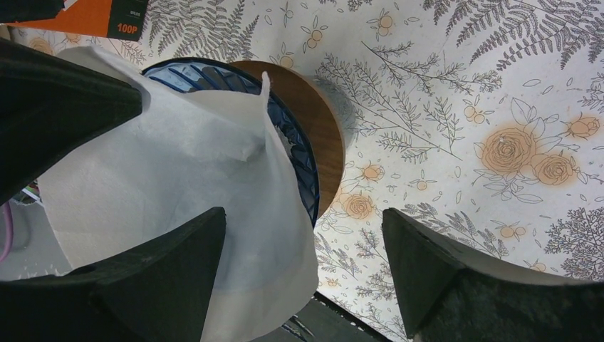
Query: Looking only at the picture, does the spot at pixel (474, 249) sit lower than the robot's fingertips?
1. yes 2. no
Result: 1.
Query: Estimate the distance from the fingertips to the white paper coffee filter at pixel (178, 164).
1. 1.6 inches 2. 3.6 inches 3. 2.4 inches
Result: 3.
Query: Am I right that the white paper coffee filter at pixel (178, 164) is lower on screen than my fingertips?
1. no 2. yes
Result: 1.
